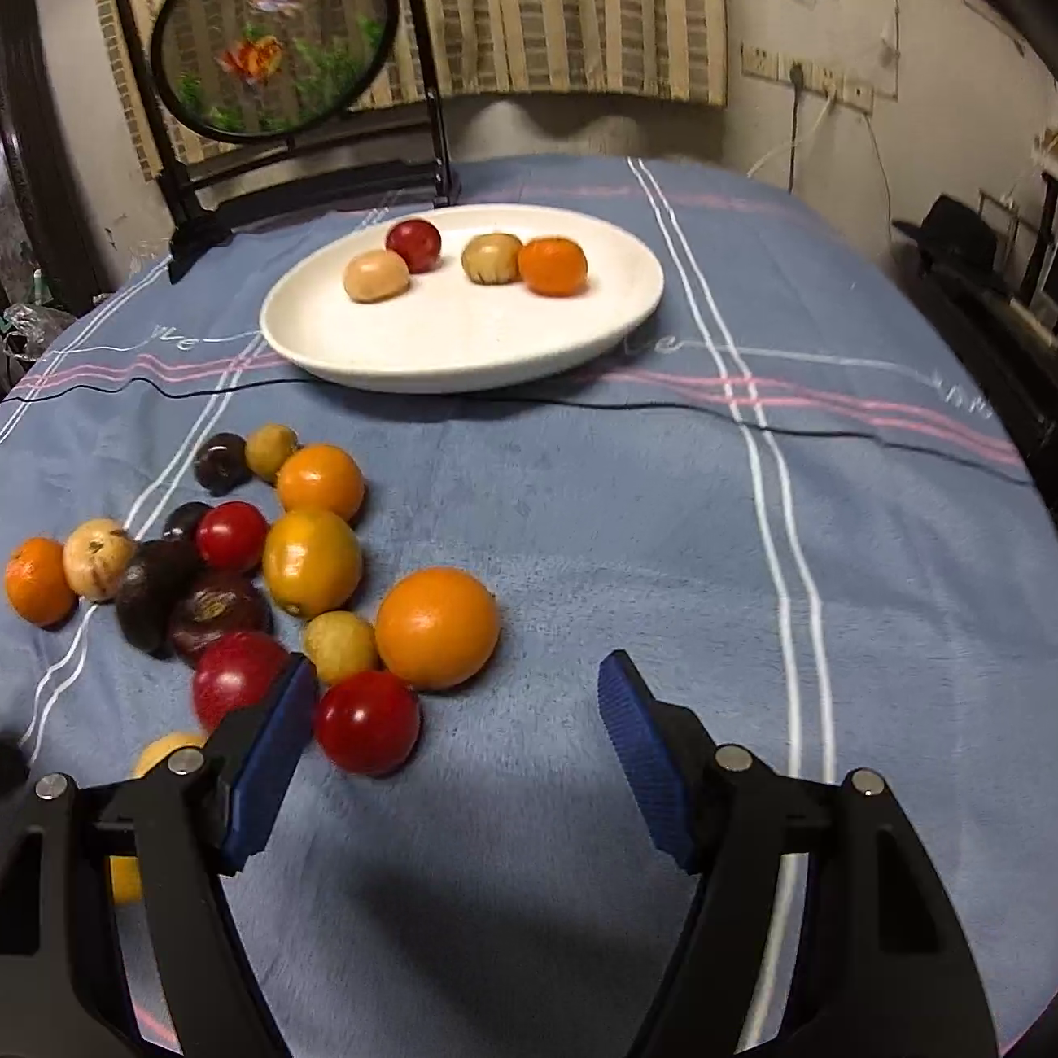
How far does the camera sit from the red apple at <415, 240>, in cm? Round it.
around 32 centimetres
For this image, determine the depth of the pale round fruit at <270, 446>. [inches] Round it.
around 9 inches
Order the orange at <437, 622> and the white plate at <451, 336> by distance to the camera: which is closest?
the orange
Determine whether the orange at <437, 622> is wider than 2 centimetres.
yes
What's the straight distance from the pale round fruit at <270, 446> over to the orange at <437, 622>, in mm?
around 134 millimetres
